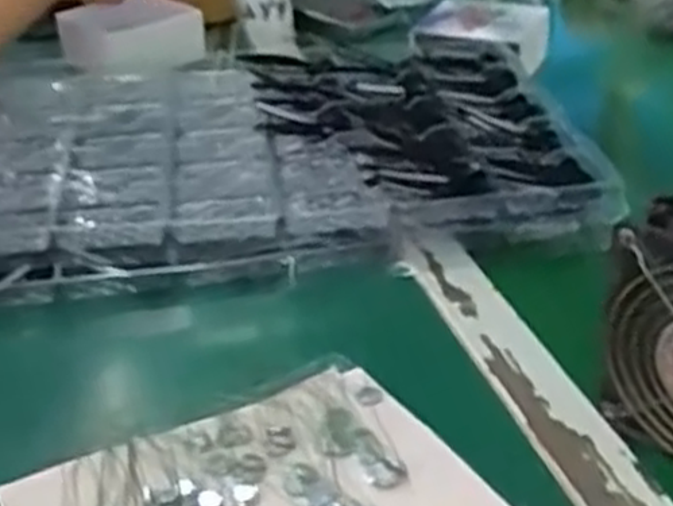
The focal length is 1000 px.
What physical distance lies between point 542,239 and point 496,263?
3.4 cm

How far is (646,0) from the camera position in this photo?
1.118 meters

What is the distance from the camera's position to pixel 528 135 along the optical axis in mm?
719

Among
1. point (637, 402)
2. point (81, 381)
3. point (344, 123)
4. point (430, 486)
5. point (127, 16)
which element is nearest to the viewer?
point (430, 486)

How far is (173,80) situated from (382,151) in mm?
254

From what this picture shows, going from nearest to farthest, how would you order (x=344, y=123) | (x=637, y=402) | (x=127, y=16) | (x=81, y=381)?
(x=637, y=402)
(x=81, y=381)
(x=344, y=123)
(x=127, y=16)

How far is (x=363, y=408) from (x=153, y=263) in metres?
0.195

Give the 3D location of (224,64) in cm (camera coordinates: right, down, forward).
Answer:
(-10.1, -17.0, 90.6)

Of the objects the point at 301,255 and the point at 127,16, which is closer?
the point at 301,255

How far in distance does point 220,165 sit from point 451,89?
21.0 centimetres

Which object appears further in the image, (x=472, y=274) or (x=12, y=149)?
(x=12, y=149)

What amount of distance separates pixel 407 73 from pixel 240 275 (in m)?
0.303

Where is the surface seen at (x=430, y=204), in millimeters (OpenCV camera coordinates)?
(60, -31, 642)

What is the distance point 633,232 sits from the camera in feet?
1.496

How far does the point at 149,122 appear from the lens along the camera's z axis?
0.796 metres

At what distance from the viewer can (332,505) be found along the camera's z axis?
0.422 metres

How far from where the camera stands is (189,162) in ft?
2.394

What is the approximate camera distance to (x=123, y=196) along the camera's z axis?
701 mm

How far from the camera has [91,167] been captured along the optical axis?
28.75 inches

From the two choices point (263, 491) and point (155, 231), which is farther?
point (155, 231)

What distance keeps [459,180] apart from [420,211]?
0.035m

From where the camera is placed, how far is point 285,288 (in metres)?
0.627

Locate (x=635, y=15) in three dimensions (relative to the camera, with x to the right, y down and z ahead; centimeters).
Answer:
(33.2, -26.3, 112.8)
